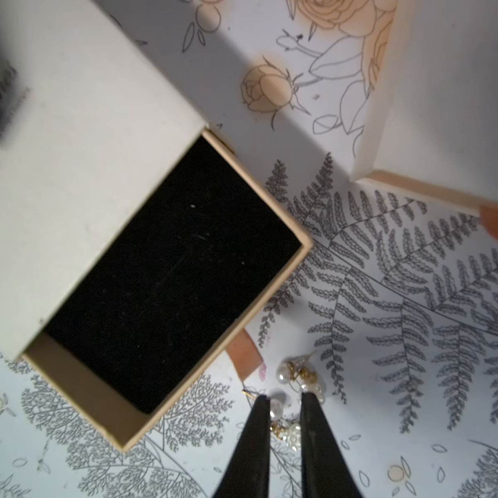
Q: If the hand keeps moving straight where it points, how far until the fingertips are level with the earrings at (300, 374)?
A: 0.8 in
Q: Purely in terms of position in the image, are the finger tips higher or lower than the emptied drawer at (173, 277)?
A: lower
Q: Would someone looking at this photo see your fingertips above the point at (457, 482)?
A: yes
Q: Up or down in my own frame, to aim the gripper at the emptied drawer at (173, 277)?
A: up
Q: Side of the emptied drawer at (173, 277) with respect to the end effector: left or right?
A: left
